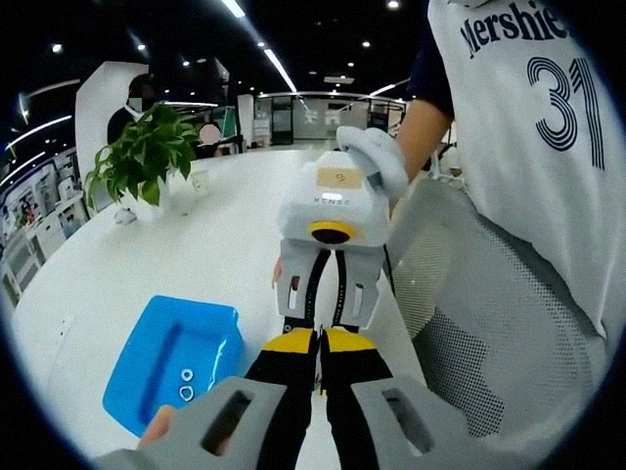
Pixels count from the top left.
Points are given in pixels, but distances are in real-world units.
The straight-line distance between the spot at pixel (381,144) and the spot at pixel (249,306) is 25cm.
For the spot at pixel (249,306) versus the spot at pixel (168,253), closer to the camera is the spot at pixel (249,306).
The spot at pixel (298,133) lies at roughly 551cm from the camera.
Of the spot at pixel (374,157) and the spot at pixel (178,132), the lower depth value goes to the spot at pixel (374,157).
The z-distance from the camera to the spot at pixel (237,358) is 18cm.
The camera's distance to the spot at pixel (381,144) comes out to 13cm.
